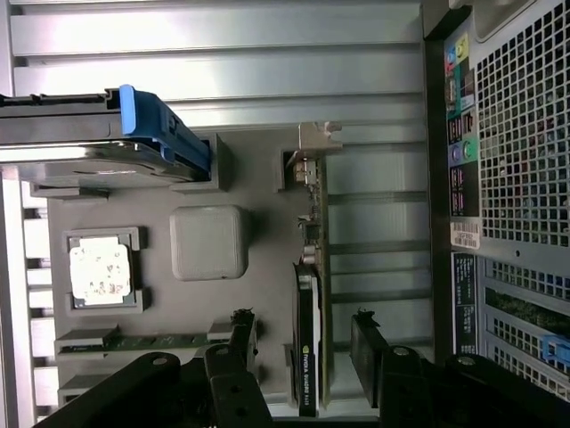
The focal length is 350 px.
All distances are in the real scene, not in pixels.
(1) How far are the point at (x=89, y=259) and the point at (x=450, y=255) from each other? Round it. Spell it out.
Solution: twenty-seven centimetres
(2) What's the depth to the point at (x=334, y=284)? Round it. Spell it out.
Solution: twenty-eight centimetres
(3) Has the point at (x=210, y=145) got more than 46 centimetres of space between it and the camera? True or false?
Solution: false
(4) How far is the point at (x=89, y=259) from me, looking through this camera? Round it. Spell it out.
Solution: twenty-six centimetres
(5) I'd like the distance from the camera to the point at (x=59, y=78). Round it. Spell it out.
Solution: twenty-eight centimetres
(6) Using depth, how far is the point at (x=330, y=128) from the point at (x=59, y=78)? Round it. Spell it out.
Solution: twenty-five centimetres
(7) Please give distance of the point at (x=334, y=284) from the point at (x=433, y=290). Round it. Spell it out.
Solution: eight centimetres
